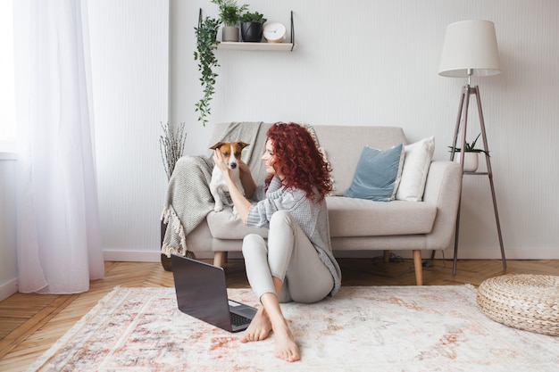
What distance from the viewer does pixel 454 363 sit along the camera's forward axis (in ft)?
4.97

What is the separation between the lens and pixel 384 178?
106 inches

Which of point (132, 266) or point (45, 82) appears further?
point (132, 266)

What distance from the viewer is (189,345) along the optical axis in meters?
1.64

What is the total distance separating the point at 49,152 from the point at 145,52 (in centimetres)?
108

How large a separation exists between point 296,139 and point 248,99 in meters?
1.46

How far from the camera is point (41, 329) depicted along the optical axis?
6.07 ft

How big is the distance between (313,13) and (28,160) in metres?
2.03

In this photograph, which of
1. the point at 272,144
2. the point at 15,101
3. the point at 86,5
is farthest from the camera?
the point at 86,5

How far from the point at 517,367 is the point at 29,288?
2.12 meters

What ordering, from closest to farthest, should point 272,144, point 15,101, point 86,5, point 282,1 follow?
point 272,144 < point 15,101 < point 86,5 < point 282,1

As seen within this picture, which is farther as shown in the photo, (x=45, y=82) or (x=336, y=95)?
(x=336, y=95)

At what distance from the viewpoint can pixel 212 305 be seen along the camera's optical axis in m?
1.79

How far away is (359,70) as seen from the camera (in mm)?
3316

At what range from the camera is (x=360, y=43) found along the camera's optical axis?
3.31 metres

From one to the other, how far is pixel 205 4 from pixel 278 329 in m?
2.40

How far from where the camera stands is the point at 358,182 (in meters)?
2.81

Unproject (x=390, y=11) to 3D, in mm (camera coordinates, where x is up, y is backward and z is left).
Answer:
(1204, -3307, -765)

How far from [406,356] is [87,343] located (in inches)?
42.3

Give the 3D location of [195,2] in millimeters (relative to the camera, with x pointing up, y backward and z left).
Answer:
(1229, -3213, 564)

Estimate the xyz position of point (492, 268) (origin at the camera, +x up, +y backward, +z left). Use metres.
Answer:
(-0.53, -3.09, -1.37)

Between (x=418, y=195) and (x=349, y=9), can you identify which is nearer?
(x=418, y=195)

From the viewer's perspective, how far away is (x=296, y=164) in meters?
1.88
